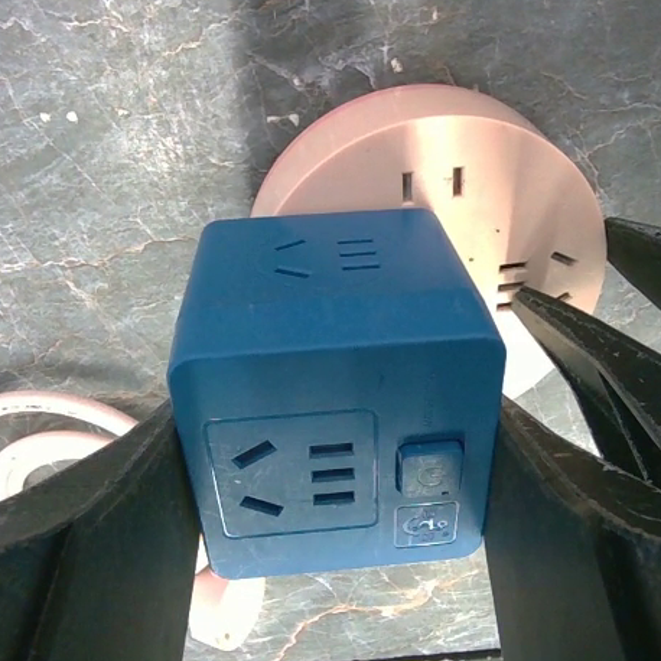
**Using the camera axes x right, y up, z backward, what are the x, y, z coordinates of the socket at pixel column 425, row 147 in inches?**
[0.7, 1.7, -5.9]

